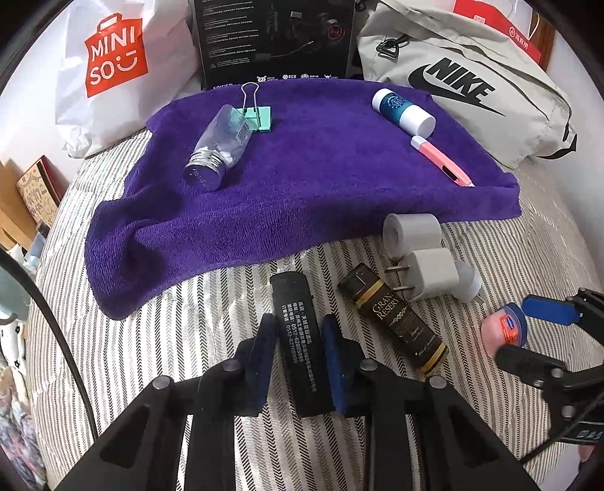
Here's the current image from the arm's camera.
<question>How far away does the white plug at (429, 274) sit from the point where this was shot?</question>
<answer>11.5 cm</answer>
<question>How much distance separates the camera from the surface at (154, 291)?</question>
<answer>13.1 cm</answer>
<question>depth of the green binder clip at (256, 112) relative to the brown tube at (395, 318), how much more</question>
<answer>7.3 cm</answer>
<question>Let me know the depth of the purple towel at (321, 180).</question>
<answer>17.2 cm</answer>
<question>Can you tell if the surface at (225, 131) is closer to the camera than the grey roll at (411, 230)? Reply YES or NO.</question>
<answer>NO</answer>
<question>does the pink pen at (441, 160) sit further than 35 cm away from the lens
Reply YES or NO.</question>
<answer>NO</answer>
<question>Which object has the greater depth, the blue-white bottle at (401, 110) or the surface at (172, 276)?</question>
<answer>the blue-white bottle at (401, 110)</answer>
<question>For the surface at (324, 250) and the surface at (377, 340), whose distance to the camera is larger?</question>
<answer>the surface at (324, 250)</answer>
